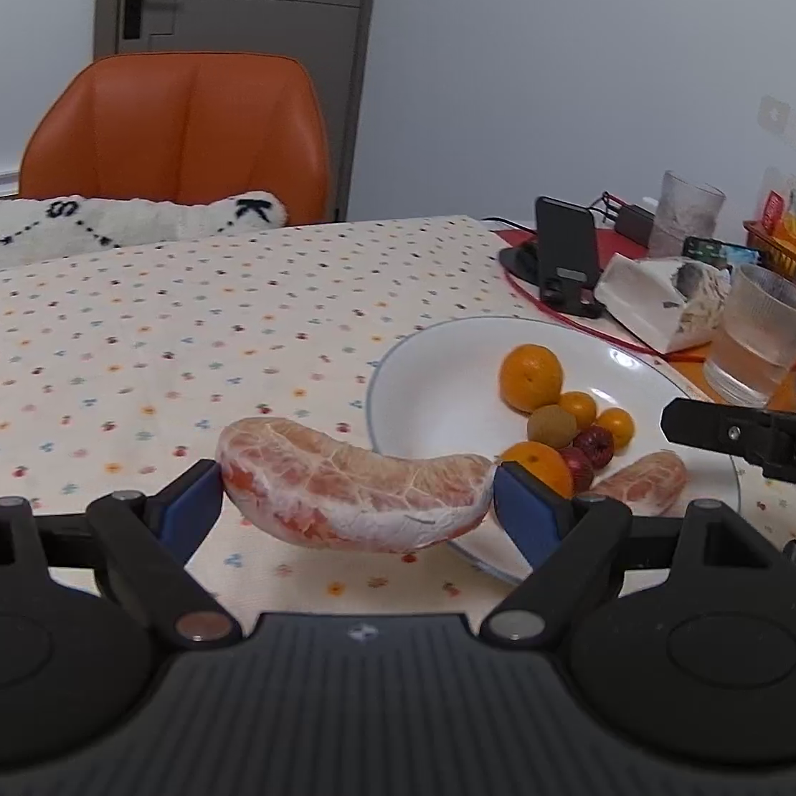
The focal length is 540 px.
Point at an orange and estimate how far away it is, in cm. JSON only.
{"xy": [531, 373], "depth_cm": 28.8}
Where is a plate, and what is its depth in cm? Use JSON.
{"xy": [432, 396], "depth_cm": 29.2}
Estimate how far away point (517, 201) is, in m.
1.174
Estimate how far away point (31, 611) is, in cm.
5.4
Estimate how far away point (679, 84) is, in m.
0.738
